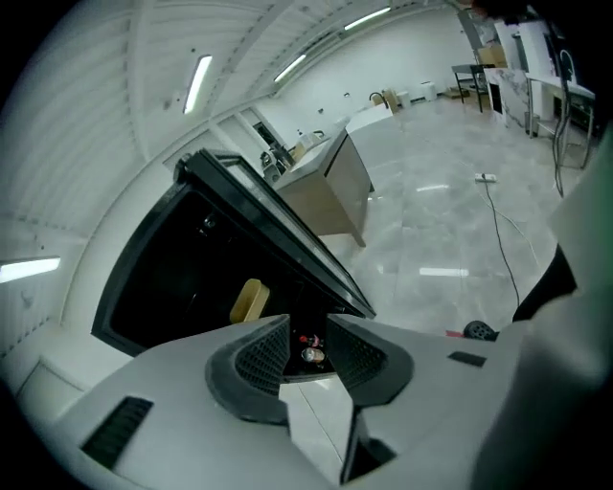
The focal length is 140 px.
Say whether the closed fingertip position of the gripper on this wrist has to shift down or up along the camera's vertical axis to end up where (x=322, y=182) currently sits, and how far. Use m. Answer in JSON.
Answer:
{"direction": "up", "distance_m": 0.412}

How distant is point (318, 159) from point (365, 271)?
0.863 m

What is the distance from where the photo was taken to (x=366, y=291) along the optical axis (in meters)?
0.956

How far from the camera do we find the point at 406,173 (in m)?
1.370

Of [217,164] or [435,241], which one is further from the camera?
[435,241]

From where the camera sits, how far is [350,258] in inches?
47.46

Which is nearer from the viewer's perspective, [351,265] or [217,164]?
[217,164]

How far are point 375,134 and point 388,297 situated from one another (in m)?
1.871

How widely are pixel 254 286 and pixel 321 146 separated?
113.6cm

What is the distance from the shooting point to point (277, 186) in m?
1.029

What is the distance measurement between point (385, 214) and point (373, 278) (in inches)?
25.09

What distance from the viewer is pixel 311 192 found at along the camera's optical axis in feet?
2.932

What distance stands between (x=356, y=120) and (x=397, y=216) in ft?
6.159

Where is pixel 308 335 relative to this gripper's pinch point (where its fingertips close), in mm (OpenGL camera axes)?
(-4, -365, -486)

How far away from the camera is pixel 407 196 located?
119.1cm

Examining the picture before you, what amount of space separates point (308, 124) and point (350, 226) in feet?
16.646

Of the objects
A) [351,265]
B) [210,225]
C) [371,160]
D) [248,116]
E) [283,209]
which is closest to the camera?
[210,225]

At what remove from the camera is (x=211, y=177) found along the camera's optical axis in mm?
225

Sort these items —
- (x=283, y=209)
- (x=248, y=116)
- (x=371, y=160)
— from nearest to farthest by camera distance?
(x=283, y=209) < (x=371, y=160) < (x=248, y=116)

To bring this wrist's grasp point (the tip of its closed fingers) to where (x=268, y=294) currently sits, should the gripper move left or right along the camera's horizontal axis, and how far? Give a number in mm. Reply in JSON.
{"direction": "left", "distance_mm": 140}

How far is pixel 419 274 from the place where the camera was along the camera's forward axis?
78.8cm

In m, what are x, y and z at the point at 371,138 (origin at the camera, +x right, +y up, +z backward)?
(0.811, 1.362, -1.528)

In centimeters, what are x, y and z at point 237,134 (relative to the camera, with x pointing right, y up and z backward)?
(-202.6, 314.3, -330.8)

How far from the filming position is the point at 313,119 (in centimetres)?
398.7

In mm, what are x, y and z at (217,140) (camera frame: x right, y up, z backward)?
(-2353, 2723, -2937)

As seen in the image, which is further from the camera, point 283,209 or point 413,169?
point 413,169

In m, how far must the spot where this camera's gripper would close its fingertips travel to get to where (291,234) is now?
0.255
